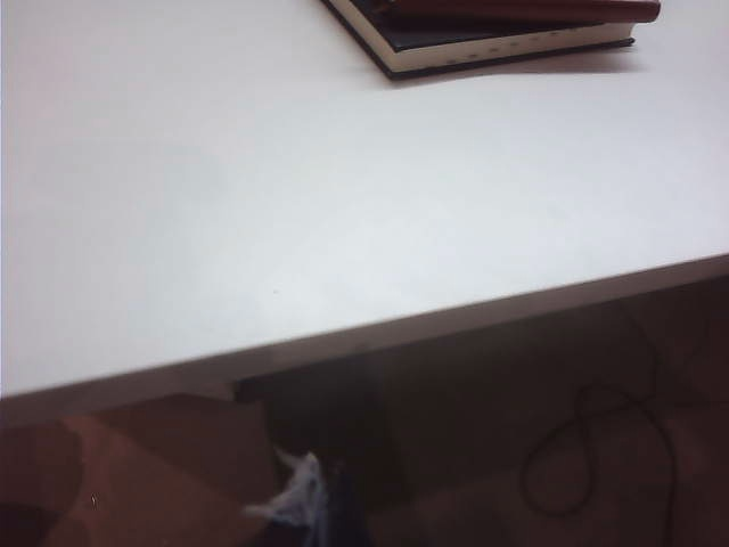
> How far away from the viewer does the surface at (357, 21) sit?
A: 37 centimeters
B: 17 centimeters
A
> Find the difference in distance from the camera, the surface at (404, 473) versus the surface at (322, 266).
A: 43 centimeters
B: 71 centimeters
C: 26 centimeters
B
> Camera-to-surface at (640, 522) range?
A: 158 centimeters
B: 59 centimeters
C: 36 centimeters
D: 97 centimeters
D
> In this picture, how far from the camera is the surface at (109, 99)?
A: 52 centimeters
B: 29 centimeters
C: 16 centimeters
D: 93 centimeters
B
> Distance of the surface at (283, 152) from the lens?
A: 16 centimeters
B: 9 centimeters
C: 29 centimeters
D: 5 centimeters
C
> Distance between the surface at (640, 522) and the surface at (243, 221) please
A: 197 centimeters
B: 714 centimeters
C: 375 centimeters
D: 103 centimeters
D
